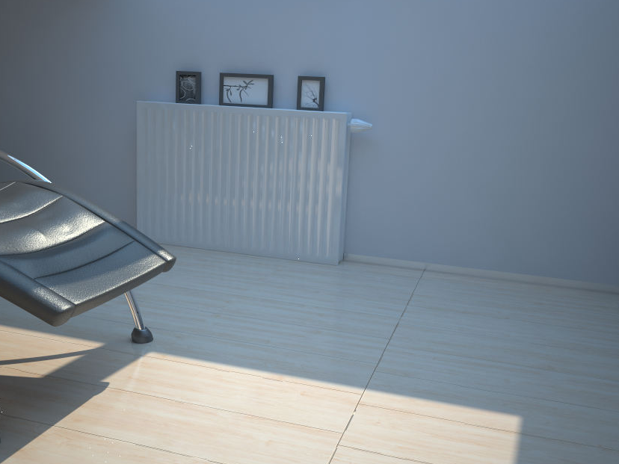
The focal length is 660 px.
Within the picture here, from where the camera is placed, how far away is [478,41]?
127 inches

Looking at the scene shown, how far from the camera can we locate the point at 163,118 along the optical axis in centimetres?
363

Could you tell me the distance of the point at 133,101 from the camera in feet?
12.5

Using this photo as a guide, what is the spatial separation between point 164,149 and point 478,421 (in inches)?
94.3

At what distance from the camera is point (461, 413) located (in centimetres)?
194

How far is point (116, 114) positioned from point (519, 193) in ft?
7.52

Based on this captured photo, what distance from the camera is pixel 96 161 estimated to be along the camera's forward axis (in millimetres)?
3946

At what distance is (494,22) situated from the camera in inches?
125

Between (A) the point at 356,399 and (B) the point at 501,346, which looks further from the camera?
(B) the point at 501,346

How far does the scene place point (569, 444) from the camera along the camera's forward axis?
5.90 ft

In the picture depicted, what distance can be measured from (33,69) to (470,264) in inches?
110

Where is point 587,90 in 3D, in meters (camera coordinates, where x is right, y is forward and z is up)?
(1.30, 3.12, 0.67)

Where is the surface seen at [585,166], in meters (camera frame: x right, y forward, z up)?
(1.32, 3.19, 0.32)

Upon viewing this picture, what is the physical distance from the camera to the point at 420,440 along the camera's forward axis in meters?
1.78

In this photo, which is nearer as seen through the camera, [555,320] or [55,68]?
[555,320]

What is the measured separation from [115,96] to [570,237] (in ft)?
8.54

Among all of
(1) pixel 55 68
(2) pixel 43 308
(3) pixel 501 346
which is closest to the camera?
(2) pixel 43 308

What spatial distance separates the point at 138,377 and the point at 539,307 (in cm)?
181

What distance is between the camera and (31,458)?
1.60 meters

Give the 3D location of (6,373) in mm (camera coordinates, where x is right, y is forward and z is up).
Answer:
(-936, 2040, -438)

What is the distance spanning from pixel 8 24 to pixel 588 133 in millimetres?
3321

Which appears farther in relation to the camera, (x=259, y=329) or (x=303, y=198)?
(x=303, y=198)

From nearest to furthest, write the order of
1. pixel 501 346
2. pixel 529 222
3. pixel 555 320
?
pixel 501 346, pixel 555 320, pixel 529 222
